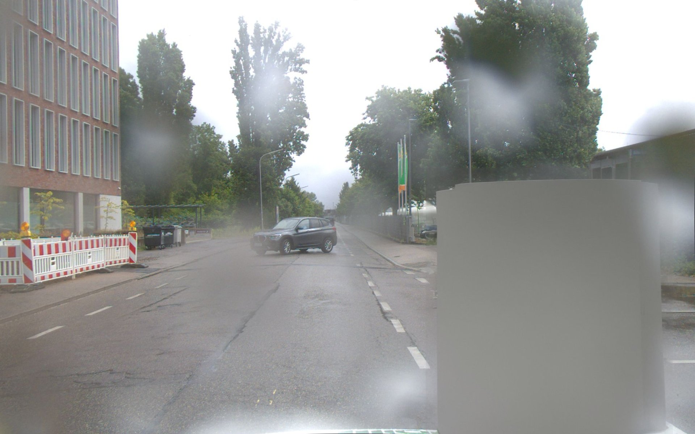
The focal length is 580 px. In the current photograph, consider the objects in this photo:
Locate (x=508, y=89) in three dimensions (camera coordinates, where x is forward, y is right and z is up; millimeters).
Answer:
(22645, 6004, 4577)

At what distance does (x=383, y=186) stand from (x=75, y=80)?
24.1 meters

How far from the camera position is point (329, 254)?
22888mm

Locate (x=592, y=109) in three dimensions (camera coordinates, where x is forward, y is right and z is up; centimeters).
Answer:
(2281, 932, 387)

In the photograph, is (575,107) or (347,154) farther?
(347,154)

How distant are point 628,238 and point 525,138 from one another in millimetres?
5439

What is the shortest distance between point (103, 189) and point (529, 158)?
26.0 metres

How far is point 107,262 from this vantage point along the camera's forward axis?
1849cm

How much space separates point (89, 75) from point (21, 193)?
9614mm

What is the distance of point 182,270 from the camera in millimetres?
17548

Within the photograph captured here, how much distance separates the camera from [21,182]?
27246mm

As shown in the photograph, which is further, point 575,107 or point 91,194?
point 91,194

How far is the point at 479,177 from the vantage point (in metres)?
34.9

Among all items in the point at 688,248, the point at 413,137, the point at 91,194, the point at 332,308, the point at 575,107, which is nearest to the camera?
the point at 332,308

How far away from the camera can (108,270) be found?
18116 mm

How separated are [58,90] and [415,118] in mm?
25679

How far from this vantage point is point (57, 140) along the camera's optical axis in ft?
101

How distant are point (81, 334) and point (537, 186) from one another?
63.2ft

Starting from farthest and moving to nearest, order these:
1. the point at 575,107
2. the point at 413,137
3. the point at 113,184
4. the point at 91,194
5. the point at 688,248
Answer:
1. the point at 413,137
2. the point at 113,184
3. the point at 91,194
4. the point at 575,107
5. the point at 688,248

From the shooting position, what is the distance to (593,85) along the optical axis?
2526cm

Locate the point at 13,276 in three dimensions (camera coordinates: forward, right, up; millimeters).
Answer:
(14238, -8271, -1476)

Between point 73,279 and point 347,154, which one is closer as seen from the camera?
point 73,279

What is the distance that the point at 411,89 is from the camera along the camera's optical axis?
49.5 meters
